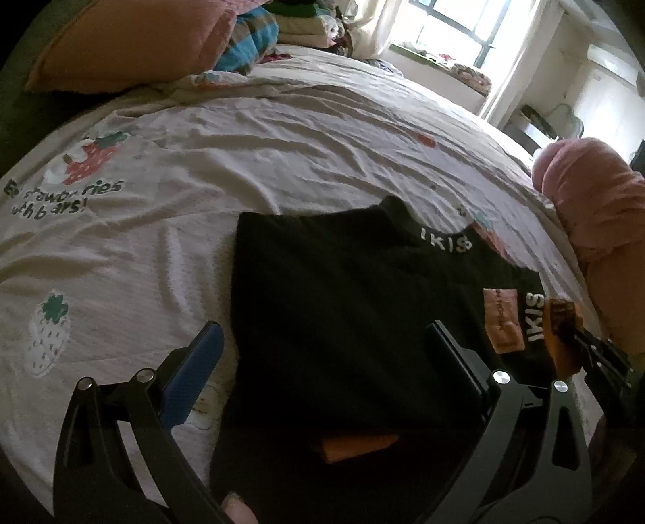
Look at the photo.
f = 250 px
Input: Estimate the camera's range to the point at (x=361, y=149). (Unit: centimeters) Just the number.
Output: 34.5
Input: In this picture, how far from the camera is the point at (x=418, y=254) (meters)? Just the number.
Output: 0.231
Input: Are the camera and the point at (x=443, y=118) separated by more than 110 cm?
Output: No
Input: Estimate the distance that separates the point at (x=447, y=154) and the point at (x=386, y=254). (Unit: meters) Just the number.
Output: 0.373
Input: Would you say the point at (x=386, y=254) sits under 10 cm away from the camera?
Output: No
